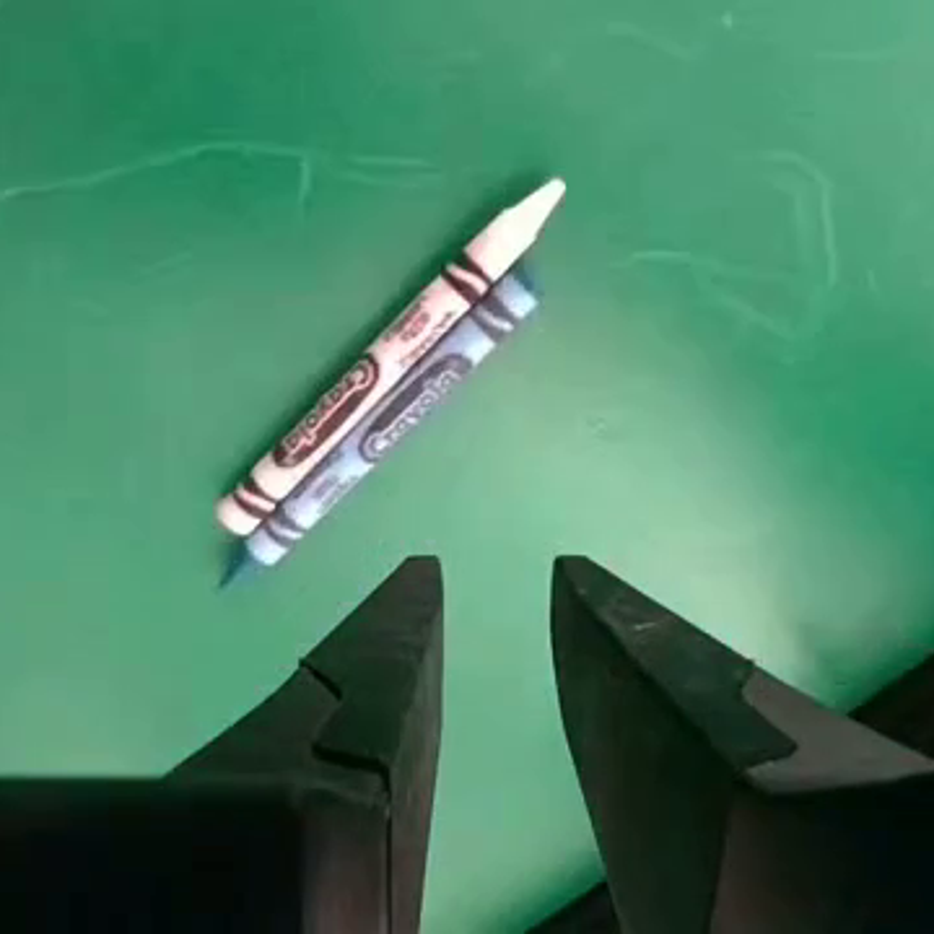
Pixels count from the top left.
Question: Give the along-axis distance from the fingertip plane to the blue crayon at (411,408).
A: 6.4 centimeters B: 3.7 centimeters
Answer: A: 6.4 centimeters

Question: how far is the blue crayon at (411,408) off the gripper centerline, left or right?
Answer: 1.6 centimeters to the left

